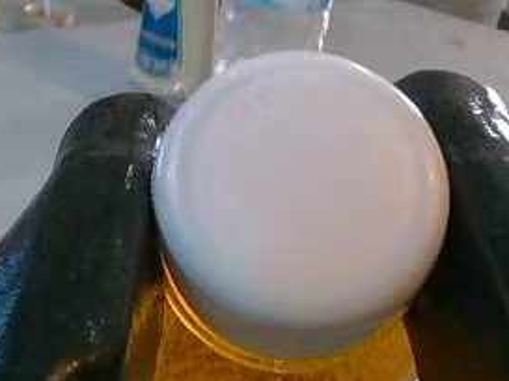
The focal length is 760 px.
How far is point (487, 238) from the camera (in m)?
0.065
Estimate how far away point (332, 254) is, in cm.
6.8
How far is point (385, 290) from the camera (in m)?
0.068
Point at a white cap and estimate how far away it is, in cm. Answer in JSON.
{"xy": [299, 178], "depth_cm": 7.1}
